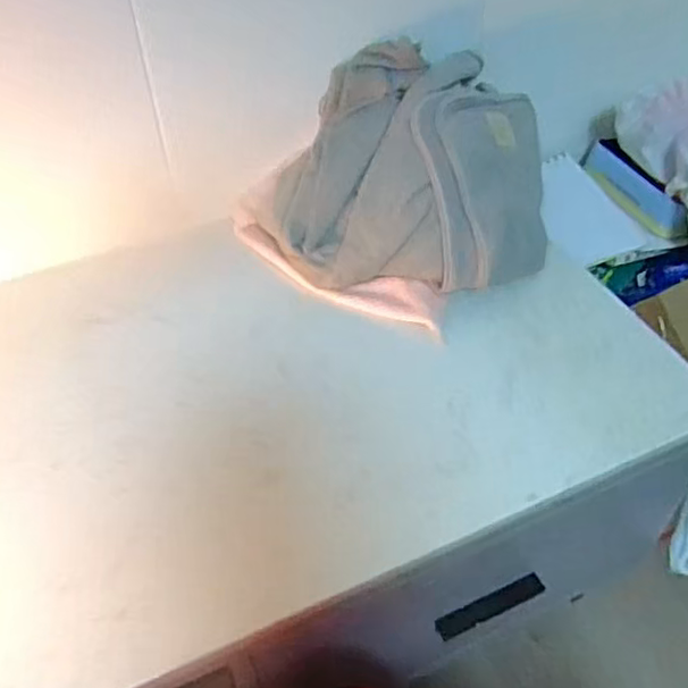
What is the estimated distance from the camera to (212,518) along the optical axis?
2.021ft

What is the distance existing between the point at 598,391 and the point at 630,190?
1.384 feet

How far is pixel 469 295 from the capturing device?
2.529 feet

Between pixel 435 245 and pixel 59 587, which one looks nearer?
pixel 59 587

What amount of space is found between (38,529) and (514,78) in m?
0.882

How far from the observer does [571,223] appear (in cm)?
98.1

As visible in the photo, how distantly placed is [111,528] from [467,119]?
54.0cm

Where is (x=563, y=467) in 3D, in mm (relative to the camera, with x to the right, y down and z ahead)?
(192, 108, 624)

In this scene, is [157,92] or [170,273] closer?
[170,273]

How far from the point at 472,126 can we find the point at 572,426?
33.6 centimetres

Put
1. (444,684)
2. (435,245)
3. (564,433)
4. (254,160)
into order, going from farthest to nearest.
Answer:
(254,160)
(444,684)
(435,245)
(564,433)

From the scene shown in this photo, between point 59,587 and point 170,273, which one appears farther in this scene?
point 170,273

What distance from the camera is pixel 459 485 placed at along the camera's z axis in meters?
0.620

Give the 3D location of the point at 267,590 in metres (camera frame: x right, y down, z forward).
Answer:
(-0.061, 0.197, 0.570)

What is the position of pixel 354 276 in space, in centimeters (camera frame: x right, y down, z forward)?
(1.1, -7.2, 76.0)

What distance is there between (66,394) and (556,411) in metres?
0.472

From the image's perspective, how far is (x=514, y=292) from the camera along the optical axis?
78.4cm

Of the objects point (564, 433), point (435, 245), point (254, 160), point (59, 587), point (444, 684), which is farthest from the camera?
point (254, 160)

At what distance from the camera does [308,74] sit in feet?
3.461

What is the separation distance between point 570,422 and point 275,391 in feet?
0.919

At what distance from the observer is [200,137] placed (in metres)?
1.054

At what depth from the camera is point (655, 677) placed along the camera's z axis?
0.922 metres

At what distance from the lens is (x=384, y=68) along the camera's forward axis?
78.7 cm
